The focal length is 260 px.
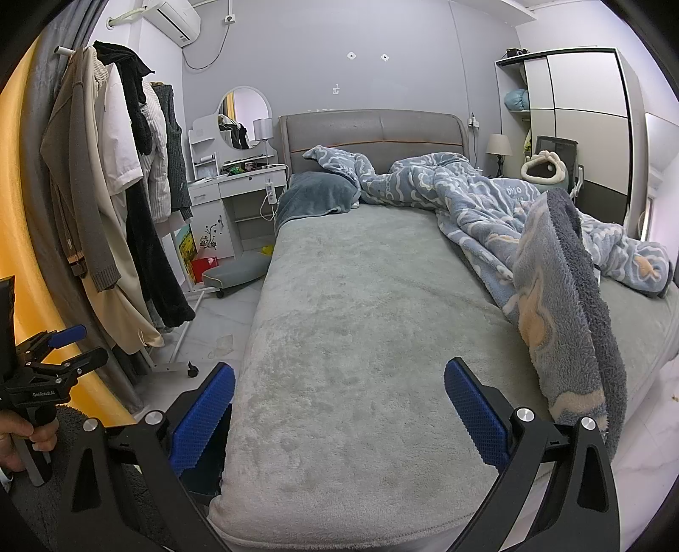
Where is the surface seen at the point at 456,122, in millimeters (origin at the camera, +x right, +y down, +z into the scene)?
(1040, -1436, 1789)

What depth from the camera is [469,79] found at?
65.46 inches

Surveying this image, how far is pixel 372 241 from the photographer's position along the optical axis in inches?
30.61

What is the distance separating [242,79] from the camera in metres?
1.494

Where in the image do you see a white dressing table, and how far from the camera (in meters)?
[237,190], 1.630 meters

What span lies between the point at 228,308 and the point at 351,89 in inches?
73.94

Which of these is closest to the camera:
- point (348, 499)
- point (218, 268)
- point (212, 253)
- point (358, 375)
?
point (348, 499)

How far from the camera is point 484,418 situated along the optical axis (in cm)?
7.0

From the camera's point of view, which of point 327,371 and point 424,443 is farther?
point 327,371

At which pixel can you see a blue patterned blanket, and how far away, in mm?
[552,263], 220 mm

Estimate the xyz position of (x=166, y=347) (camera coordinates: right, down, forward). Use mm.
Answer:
(-843, 298, 1051)

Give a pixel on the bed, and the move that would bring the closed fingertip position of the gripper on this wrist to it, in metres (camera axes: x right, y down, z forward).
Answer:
[360,339], offset (0.034, 0.046, 0.270)

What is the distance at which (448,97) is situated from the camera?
5.732ft

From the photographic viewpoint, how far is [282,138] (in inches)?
65.39

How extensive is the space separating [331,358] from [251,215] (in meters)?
1.834

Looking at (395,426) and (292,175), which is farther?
(292,175)

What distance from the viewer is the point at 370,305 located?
1.576 feet

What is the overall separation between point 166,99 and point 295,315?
1.189 m

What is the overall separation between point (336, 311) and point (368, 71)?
2.152m

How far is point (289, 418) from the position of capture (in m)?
0.281
